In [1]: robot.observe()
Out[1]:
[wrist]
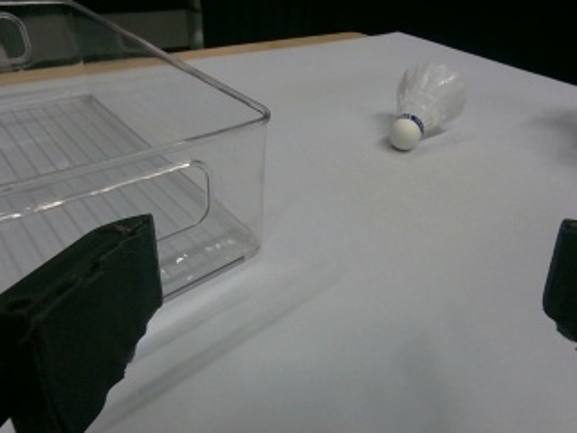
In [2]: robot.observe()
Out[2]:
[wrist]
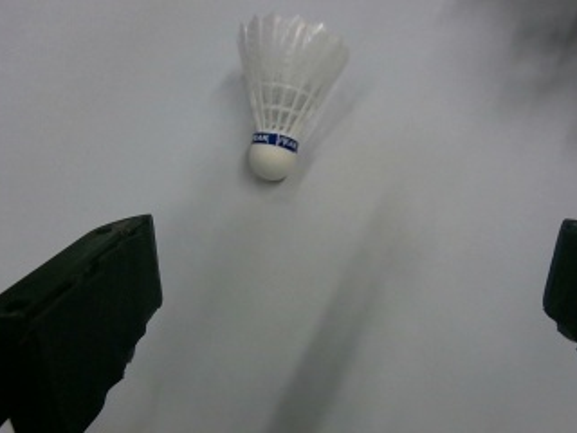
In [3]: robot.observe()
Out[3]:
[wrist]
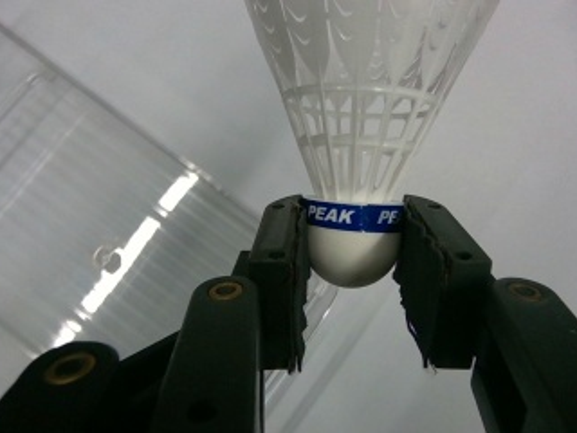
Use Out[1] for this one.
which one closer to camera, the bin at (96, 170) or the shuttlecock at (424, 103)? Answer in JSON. {"value": "bin"}
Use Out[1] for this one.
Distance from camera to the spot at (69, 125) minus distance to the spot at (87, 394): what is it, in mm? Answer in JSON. {"value_mm": 247}
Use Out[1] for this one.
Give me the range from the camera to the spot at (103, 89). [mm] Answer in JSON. {"value_mm": 328}
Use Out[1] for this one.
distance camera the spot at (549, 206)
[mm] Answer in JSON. {"value_mm": 275}
